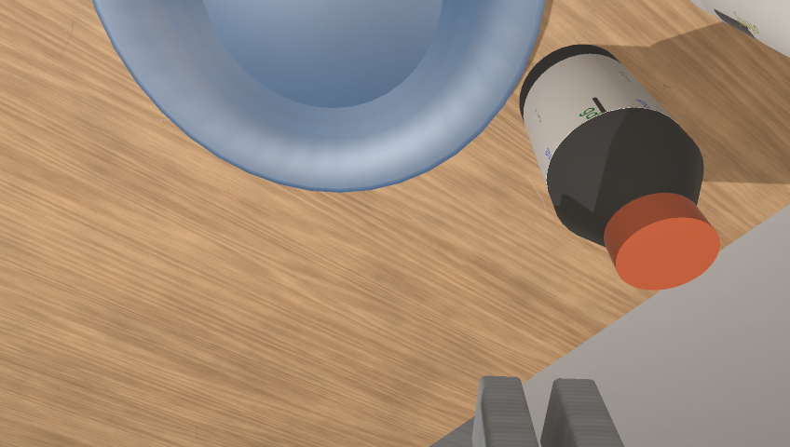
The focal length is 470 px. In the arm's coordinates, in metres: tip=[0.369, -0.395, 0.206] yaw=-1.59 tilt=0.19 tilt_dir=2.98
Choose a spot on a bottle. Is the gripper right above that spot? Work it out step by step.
Bottle: at (618, 167)
Spot straight below the gripper: (478, 121)
Error right in the image: about 0.035 m
Error up in the image: about 0.032 m (as if seen from straight overhead; perspective puts the point's pixel below the landing spot)
Image right, in the arm's axes = (cos(yaw), sin(yaw)) = (cos(-1.59), sin(-1.59)) = (-0.019, -1.000)
Image up, in the arm's axes = (-sin(yaw), cos(yaw)) = (1.000, -0.019)
Move = error right * image right + error up * image up = 0.035 * (-0.019, -1.000) + 0.032 * (1.000, -0.019) = (0.031, -0.036) m
Goal = tip + move = (0.369, -0.395) + (0.031, -0.036) = (0.400, -0.431) m
Length of the move = sqrt(0.031^2 + (-0.036)^2) = 0.048 m
Lined up (within 0.02 m)? 0.048 >= 0.02, so no
